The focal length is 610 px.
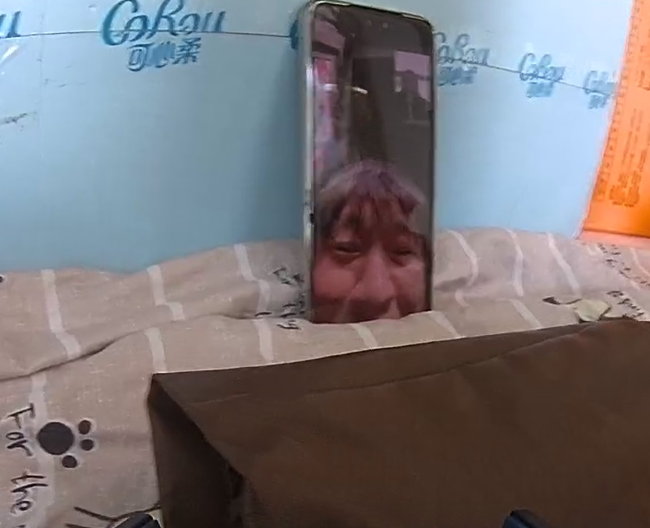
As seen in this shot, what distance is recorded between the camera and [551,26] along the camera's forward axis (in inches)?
14.80

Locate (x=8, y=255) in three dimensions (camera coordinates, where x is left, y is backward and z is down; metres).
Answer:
(0.129, -0.228, -0.008)

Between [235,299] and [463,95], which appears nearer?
[235,299]

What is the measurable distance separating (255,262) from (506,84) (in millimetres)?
203

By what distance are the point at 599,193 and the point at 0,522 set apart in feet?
1.855

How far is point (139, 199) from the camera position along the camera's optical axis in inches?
10.02

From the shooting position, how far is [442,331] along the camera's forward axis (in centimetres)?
27.8

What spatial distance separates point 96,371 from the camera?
201 mm

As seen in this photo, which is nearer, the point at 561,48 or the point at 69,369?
the point at 69,369

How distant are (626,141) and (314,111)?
0.410 meters

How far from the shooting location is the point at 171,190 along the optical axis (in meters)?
0.262

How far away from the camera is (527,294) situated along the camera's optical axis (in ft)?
1.149

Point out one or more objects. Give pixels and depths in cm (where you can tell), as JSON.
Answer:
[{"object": "blue box", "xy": [168, 80], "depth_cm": 24.3}, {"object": "phone", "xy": [371, 162], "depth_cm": 28.7}, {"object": "brown garment", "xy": [537, 457]}]

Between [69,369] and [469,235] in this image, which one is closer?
[69,369]

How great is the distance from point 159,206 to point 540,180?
28.2 cm

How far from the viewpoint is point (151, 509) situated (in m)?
0.162

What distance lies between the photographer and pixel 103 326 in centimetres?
22.5

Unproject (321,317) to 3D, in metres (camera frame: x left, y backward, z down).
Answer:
(0.002, -0.279, 0.024)
